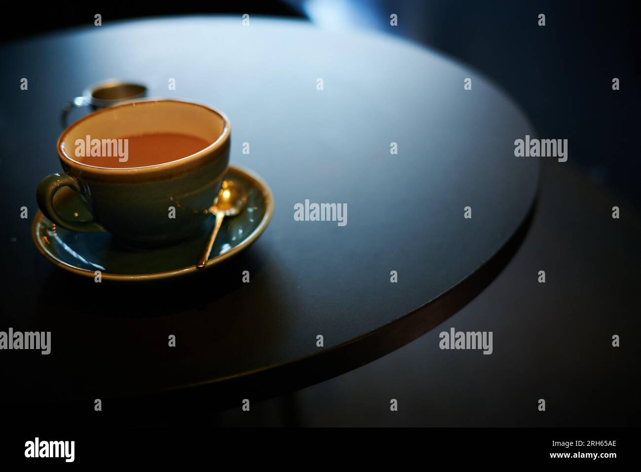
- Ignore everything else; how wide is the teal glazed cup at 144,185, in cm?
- Roughly 12.1 cm
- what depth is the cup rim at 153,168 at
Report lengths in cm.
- Roughly 51.3 cm
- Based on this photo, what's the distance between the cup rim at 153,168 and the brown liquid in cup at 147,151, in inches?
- Roughly 2.6 in
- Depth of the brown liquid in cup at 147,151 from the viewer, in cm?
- Roughly 57.5 cm
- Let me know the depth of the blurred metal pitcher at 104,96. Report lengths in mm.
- Roughly 782 mm
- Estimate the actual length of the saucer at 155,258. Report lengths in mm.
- Roughly 143 mm
